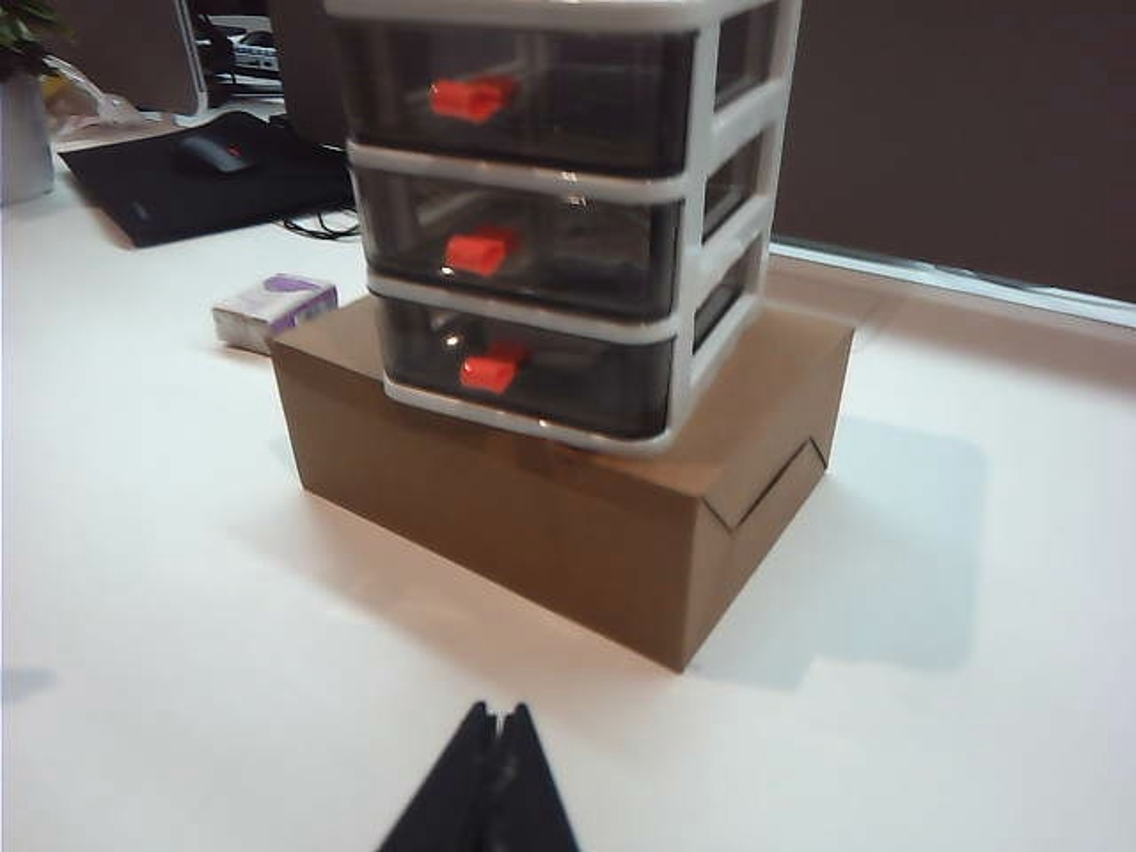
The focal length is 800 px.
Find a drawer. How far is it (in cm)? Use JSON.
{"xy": [574, 252], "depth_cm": 27.2}
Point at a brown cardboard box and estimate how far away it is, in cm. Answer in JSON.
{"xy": [641, 549], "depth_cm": 31.1}
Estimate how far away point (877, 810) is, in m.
0.280
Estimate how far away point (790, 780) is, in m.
0.291
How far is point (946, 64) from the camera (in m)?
0.585
